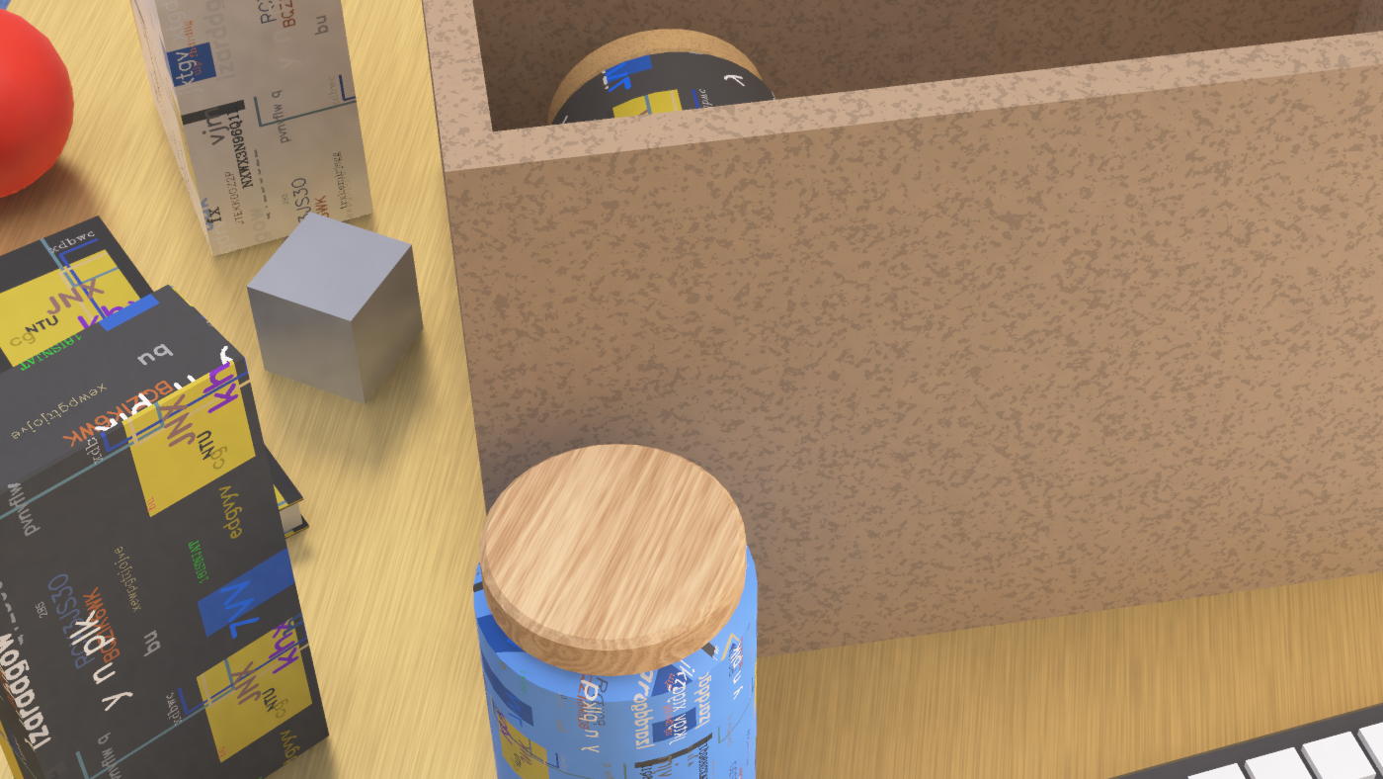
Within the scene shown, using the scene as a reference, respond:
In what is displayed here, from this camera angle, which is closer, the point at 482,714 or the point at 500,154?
the point at 500,154

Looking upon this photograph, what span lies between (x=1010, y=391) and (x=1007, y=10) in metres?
0.26

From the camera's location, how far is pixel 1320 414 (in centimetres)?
69.9

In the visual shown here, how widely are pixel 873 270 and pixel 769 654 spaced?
0.17 metres

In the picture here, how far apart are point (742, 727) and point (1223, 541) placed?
0.19 metres

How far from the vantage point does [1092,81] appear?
0.60 meters

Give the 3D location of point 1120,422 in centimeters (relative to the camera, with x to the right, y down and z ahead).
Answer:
(12.8, 1.0, 68.7)

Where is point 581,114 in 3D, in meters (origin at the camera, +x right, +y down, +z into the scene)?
(-0.039, -0.096, 0.807)

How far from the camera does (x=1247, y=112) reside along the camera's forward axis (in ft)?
1.98

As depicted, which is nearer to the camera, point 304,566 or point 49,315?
point 304,566

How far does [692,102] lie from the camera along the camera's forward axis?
2.598 feet

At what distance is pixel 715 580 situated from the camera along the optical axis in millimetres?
602

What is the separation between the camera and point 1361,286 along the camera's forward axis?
0.66 meters

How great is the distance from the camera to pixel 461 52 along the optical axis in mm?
608

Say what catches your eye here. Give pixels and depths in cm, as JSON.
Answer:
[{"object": "block", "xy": [336, 307], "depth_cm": 79.6}]

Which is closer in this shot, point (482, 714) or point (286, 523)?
point (482, 714)

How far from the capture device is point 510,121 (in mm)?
885

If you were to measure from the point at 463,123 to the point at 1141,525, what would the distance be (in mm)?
266
